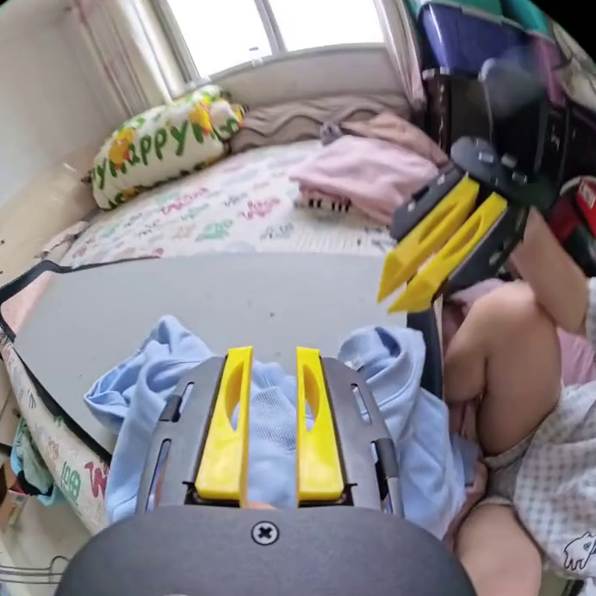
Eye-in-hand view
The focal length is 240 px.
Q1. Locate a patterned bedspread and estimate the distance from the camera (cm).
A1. (226,210), 66.0 centimetres

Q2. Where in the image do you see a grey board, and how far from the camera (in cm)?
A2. (217,301), 38.2 centimetres

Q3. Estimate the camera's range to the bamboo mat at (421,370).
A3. No bamboo mat visible.

